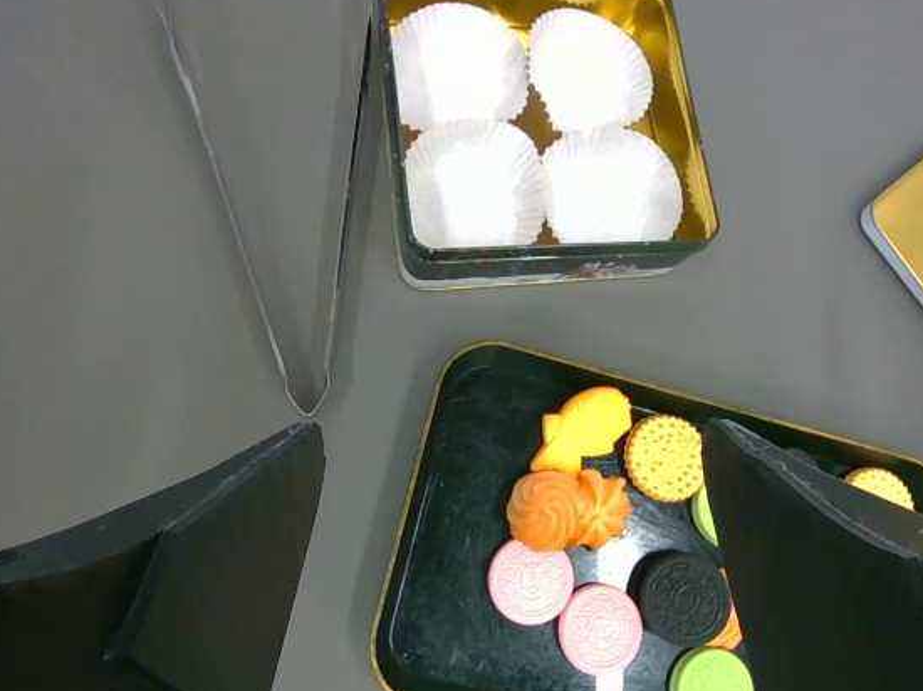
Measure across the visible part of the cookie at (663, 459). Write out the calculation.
Real size ≈ 4.8 cm
Edge pixels: (663, 415), (663, 502)
Size in the image = 502 − 415 = 87 px
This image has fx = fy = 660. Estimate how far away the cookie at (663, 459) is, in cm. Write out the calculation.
Distance = focal length × real size / size in the image = 660 × 4.8 / 87 = 36.4 cm
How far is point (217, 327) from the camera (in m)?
0.34
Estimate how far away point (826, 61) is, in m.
0.47
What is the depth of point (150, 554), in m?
0.08
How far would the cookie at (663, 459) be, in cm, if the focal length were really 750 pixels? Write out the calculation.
Distance = focal length × real size / size in the image = 750 × 4.8 / 87 = 41.4 cm
